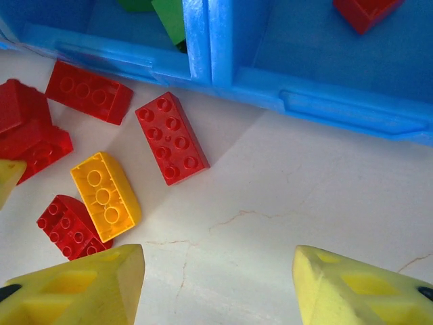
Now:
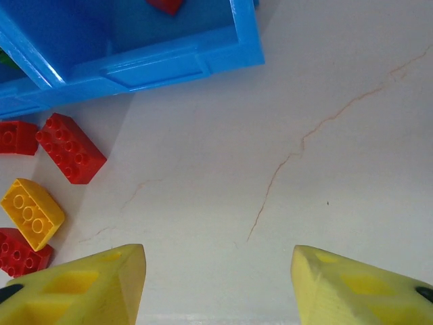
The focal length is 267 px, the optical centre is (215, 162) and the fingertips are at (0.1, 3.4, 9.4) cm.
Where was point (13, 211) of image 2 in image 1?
[85, 186]
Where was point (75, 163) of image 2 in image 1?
[180, 165]
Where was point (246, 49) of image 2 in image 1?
out of view
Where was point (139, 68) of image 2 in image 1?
[330, 108]
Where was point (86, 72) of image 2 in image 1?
[260, 83]
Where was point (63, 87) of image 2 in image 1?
[222, 88]
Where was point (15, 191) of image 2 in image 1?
[92, 165]
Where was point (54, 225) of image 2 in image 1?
[134, 224]
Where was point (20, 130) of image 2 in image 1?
[118, 94]
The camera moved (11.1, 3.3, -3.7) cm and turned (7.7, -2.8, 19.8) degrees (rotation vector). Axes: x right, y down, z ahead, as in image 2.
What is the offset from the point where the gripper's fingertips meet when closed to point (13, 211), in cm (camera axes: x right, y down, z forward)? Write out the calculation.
Same point in image 1: (85, 186)
Lens distortion: small
With the camera's turn undone = (85, 186) rotated by (-7.7, 2.8, -19.8) degrees = (119, 263)
Disparity in x = 119 - 13 = 106 px
Pixels from centre = 119 - 215 = -96 px
Depth = (focal length * move right - pixels from centre * move ahead) / disparity = (267 * 11.1 - (-96) * (-3.7)) / 106 = (2963.7 - 355.2) / 106 = 2608.5 / 106 = 24.6 cm
Right of the camera: about -18.8 cm
Down from the camera: about 4.6 cm
From the fingertips = (right, down, depth) - fingertips = (-18.8, 4.6, 24.6) - (0.1, 3.4, 9.4) = (-18.9, 1.2, 15.2) cm
Would the fingertips close on that exact spot? no
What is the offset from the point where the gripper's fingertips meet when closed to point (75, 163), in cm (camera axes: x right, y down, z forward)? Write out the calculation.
Same point in image 1: (180, 165)
Lens distortion: small
With the camera's turn undone = (180, 165) rotated by (-7.7, 2.8, -19.8) degrees = (202, 210)
Disparity in x = 202 - 75 = 127 px
Pixels from centre = 202 - 215 = -13 px
Depth = (focal length * move right - pixels from centre * move ahead) / disparity = (267 * 11.1 - (-13) * (-3.7)) / 127 = (2963.7 - 48.1) / 127 = 2915.6 / 127 = 23.0 cm
Right of the camera = (x - centre x) * depth / focal length = (75 - 215) * 23.0 / 267 = -12.1 cm
Down from the camera = (y - centre y) * depth / focal length = (163 - 162) * 23.0 / 267 = 0.1 cm
From the fingertips = (right, down, depth) - fingertips = (-12.1, 0.1, 23.0) - (0.1, 3.4, 9.4) = (-12.2, -3.3, 13.6) cm
Would the fingertips close on that exact spot? no
